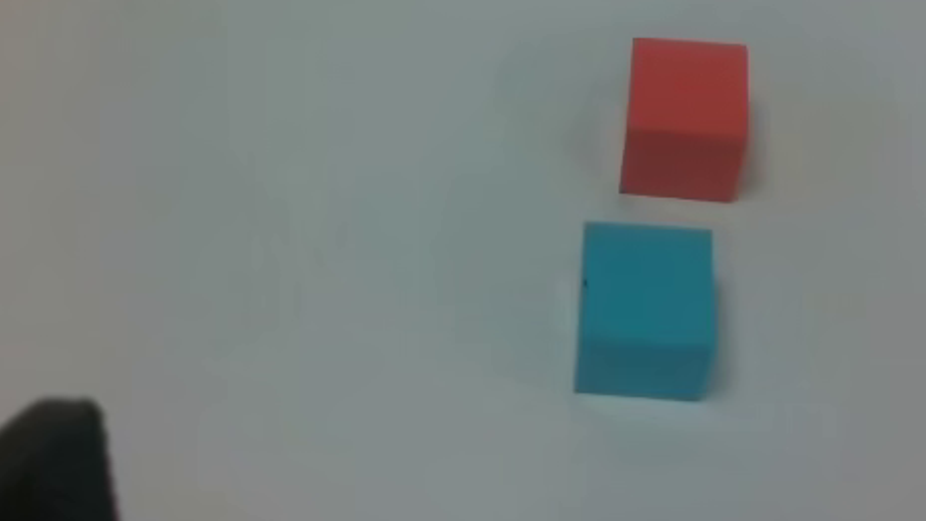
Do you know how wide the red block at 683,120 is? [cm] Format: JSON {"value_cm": 3.8}
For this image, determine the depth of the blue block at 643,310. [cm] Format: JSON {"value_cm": 34.9}
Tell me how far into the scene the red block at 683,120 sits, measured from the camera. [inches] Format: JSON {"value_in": 15.1}
